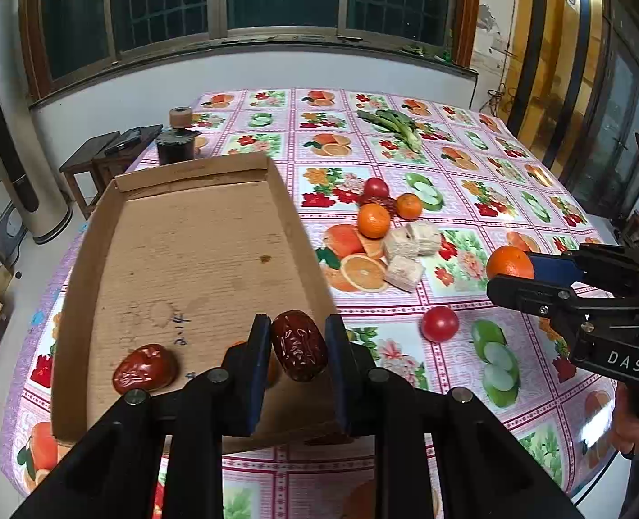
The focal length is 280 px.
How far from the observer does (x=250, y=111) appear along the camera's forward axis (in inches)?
20.87

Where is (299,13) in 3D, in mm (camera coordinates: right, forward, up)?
(-68, 997, 1242)

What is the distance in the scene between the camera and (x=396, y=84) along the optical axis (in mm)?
1195

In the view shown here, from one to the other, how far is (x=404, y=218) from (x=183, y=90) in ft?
4.569

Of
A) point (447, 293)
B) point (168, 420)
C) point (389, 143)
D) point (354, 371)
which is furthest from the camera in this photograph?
point (389, 143)

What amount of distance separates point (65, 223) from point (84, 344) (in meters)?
1.887

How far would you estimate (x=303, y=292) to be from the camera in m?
0.233

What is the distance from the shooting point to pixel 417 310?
0.233 metres

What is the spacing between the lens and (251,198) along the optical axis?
31.4cm

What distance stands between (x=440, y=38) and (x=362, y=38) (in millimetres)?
480

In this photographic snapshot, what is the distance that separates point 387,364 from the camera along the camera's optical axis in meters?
0.198

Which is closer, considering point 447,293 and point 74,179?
point 447,293

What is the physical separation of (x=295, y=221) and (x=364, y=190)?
0.116 meters

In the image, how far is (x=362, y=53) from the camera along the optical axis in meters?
1.071

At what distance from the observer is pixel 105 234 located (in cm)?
23.4

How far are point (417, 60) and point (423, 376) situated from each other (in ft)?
4.871

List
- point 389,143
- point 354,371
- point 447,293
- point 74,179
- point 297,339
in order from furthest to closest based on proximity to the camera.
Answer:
point 74,179 → point 389,143 → point 447,293 → point 297,339 → point 354,371

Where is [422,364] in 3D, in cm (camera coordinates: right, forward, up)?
(8.3, 19.9, -8.3)

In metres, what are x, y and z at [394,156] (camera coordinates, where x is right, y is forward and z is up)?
(0.124, 0.421, 0.167)

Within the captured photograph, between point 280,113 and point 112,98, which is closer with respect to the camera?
point 280,113

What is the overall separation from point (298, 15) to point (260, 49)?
305 mm

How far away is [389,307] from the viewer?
233 mm

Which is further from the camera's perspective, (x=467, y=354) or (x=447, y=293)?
(x=447, y=293)
